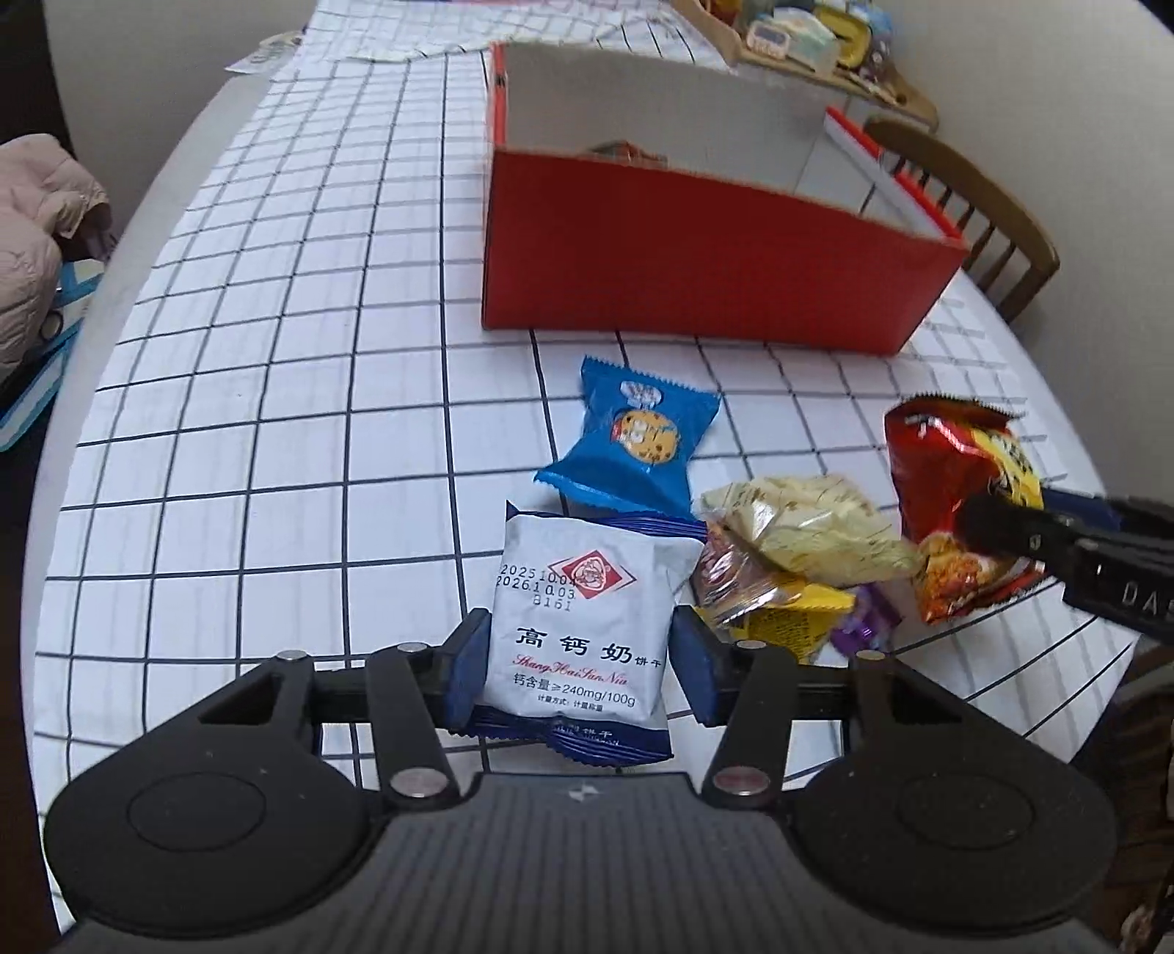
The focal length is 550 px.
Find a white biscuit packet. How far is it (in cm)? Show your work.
Pixel: (585, 597)
Opposite edges: (492, 618), (666, 645)
Span in the image = √((666 − 492)² + (645 − 618)²) = 176 px
True span ≈ 4.8 cm
Depth = focal length × true span / span in the image = 550 × 4.8 / 176 = 15.0 cm
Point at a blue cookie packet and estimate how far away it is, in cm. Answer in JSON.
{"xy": [646, 425], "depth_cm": 22.3}
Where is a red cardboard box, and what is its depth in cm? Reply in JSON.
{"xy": [772, 230], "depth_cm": 23.4}
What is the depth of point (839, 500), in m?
0.197
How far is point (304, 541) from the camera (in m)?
0.210
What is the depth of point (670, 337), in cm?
30.4
